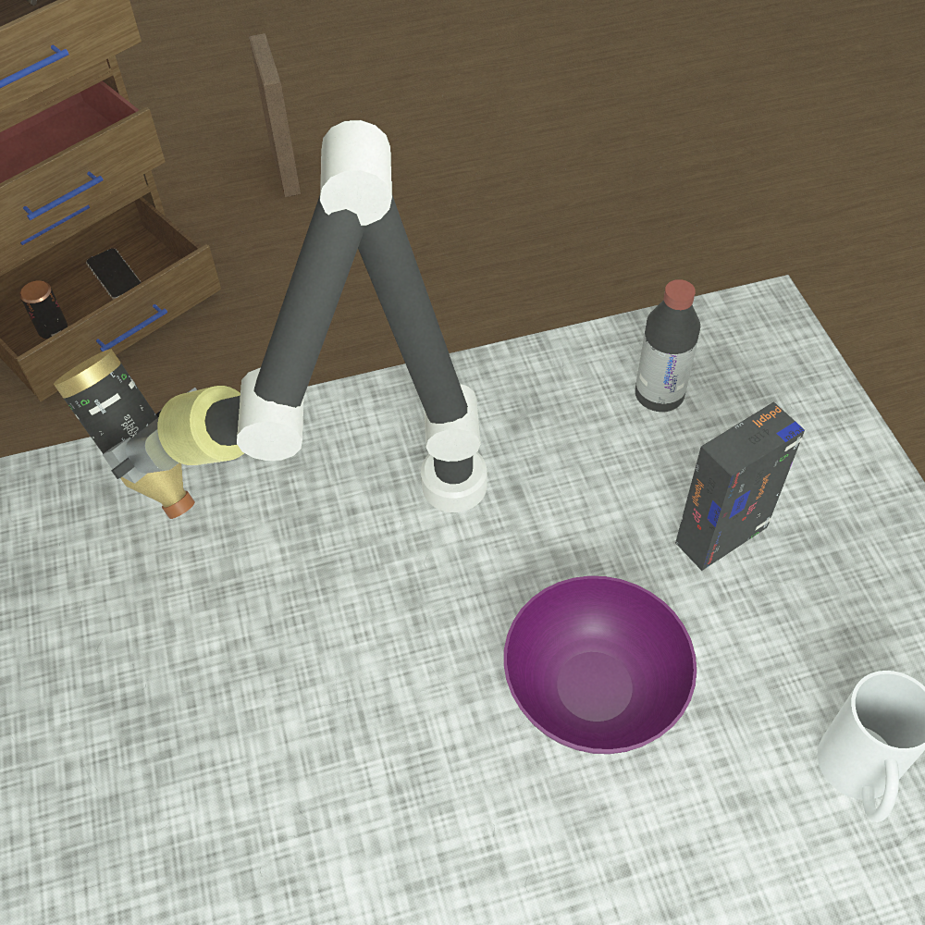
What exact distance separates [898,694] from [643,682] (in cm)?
22.3

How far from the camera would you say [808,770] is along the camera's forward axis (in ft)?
3.211

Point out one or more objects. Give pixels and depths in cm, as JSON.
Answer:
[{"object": "box", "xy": [737, 485], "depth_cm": 98.8}, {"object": "bowl", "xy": [599, 664], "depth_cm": 103.8}]

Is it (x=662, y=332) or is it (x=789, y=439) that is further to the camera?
(x=662, y=332)

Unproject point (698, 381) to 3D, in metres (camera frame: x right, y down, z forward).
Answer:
(0.268, -0.092, 1.243)

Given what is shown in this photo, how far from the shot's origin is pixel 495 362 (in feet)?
4.153

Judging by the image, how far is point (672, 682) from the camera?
100.1 cm

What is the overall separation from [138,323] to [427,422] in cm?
150.0

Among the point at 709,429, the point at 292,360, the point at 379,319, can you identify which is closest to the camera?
the point at 292,360

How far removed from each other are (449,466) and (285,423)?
10.59 inches

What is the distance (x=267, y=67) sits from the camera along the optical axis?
2.470 m

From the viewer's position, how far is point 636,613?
3.396 ft

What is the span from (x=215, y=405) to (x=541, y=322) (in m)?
1.581

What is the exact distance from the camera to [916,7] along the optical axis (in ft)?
10.237

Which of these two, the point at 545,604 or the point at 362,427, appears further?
the point at 362,427

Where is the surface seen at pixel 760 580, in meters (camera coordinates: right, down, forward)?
(0.298, 0.118, 1.092)

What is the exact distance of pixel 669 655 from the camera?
1.013m

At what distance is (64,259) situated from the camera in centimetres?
251.4
